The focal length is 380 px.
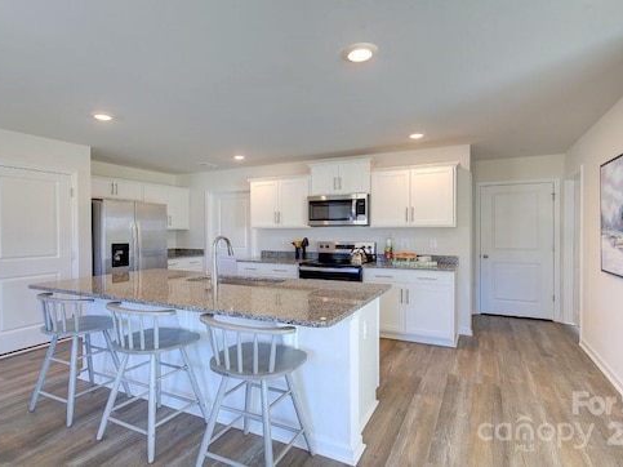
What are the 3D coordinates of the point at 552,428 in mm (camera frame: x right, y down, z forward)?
(1491, 1213, 2438)

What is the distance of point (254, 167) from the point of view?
5.64 m

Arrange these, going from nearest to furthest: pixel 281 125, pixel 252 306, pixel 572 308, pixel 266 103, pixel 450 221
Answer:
pixel 252 306, pixel 266 103, pixel 281 125, pixel 450 221, pixel 572 308

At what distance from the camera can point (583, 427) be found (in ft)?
8.12

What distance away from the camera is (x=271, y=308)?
1949mm

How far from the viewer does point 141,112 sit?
9.90 ft

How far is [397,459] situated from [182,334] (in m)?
1.44

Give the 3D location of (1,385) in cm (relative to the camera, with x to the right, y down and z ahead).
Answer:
(-249, 121, 292)

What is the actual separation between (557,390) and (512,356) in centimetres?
75

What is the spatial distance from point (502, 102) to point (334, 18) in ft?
5.78

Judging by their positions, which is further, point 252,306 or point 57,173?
point 57,173

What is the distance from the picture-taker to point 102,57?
6.74 feet

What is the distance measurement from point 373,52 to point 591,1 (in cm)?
94

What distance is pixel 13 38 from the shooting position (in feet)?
5.98

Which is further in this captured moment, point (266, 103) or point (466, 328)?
point (466, 328)

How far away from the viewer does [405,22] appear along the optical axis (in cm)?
179

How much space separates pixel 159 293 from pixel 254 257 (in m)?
3.35

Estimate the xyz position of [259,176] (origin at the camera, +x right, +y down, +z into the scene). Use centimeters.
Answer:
(-78, -85, 560)

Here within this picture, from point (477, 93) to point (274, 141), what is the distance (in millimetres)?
2052

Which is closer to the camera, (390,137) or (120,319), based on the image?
(120,319)

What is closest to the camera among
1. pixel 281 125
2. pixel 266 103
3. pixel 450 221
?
pixel 266 103

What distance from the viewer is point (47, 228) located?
3.81 metres

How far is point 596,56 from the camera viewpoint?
2.19m
